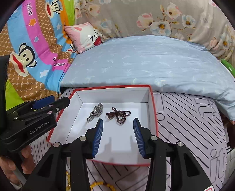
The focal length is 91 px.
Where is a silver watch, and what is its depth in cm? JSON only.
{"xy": [95, 112], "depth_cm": 24.9}
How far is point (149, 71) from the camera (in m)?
0.317
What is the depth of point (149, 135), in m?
0.083
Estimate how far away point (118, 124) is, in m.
0.226
